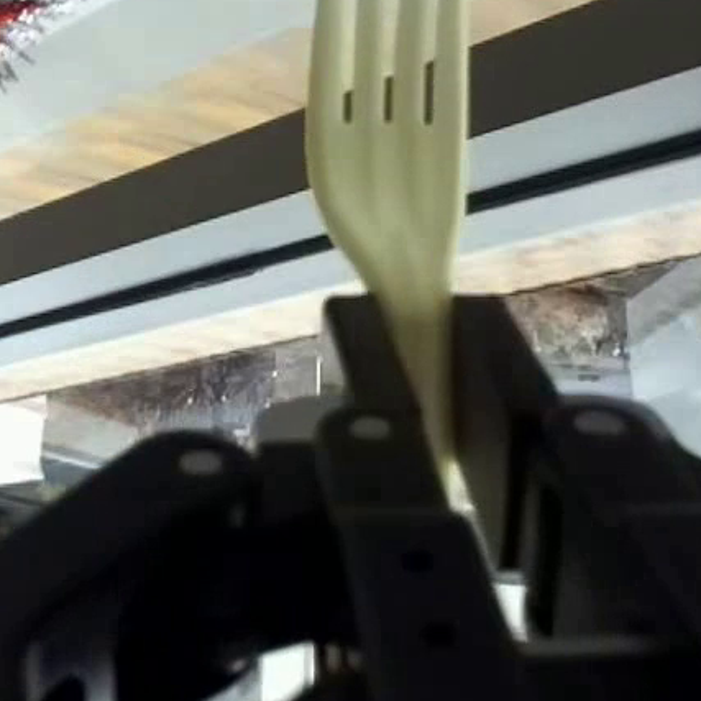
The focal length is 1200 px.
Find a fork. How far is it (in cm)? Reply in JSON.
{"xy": [389, 58], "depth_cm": 17.9}
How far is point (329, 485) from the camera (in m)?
0.116
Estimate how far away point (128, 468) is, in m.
0.118
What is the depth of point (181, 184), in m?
0.599
